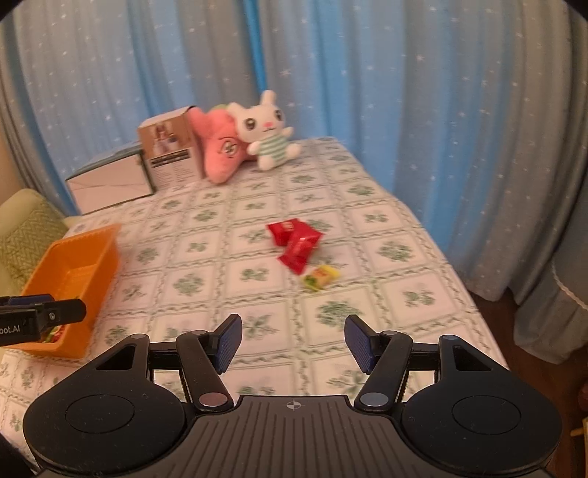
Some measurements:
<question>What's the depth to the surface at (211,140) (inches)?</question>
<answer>about 24.2 inches</answer>
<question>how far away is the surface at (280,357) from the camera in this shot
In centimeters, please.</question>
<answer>about 28.0 centimeters</answer>
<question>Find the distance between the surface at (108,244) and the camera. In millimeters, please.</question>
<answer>about 382 millimeters</answer>
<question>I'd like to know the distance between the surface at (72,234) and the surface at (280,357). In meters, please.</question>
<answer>about 0.668 meters</answer>
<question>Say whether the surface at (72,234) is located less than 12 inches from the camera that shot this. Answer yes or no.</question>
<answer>no</answer>
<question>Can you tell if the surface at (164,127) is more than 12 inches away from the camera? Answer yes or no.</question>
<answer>yes</answer>
